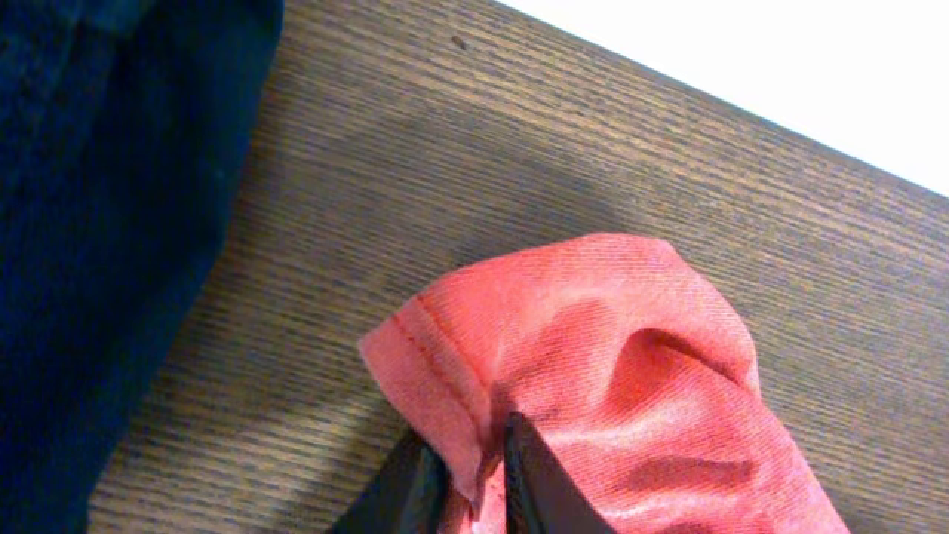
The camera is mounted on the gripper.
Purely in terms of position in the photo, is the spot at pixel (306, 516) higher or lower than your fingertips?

lower

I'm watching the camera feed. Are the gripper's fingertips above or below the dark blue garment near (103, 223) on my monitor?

below

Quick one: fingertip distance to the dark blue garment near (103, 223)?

approximately 76 mm

